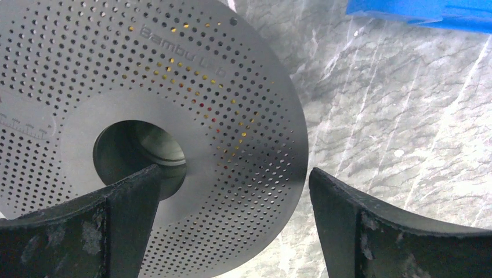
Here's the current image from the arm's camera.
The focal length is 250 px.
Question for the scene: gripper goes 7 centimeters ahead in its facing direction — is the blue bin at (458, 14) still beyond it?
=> no
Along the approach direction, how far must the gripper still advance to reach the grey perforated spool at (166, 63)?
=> 0.028 meters
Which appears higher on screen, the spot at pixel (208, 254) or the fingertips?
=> the fingertips
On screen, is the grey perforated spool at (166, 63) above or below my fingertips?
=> above
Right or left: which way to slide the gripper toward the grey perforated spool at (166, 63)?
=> left
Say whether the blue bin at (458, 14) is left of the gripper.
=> no
